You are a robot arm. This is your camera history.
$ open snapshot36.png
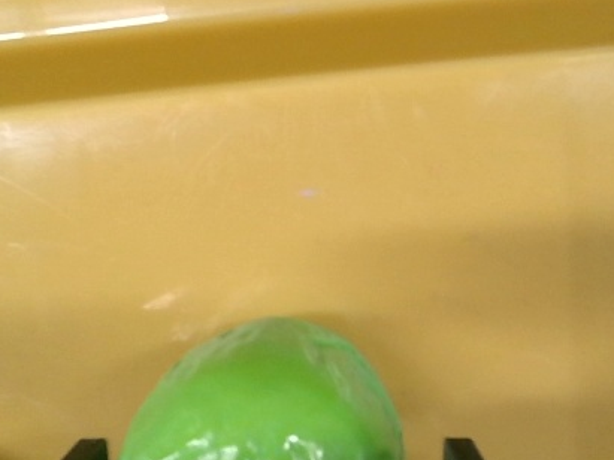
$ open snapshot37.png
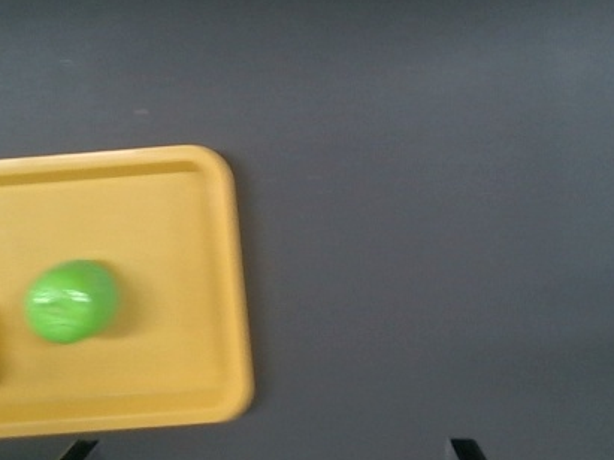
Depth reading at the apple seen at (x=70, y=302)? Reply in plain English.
Relative to the camera, the apple seen at (x=70, y=302) sits at a depth of 50.7 centimetres.

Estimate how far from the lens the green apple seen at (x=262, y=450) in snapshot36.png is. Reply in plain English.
Looking through the camera, the green apple seen at (x=262, y=450) in snapshot36.png is about 12.0 centimetres away.

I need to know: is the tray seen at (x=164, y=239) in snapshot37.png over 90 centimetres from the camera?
no

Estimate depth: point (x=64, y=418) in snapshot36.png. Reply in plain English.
The z-distance from the camera to point (x=64, y=418) in snapshot36.png is 18.4 centimetres.

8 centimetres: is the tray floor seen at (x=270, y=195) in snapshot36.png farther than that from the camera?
yes

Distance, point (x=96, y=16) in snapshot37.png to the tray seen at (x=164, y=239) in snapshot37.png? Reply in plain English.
The real-world distance between point (x=96, y=16) in snapshot37.png and the tray seen at (x=164, y=239) in snapshot37.png is approximately 21.5 centimetres.

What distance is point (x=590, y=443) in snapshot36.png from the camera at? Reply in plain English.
Point (x=590, y=443) in snapshot36.png has a depth from the camera of 18.4 centimetres.

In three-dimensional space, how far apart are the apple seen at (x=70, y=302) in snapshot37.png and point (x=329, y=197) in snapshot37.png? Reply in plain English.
The direct distance between the apple seen at (x=70, y=302) in snapshot37.png and point (x=329, y=197) in snapshot37.png works out to 25.4 centimetres.

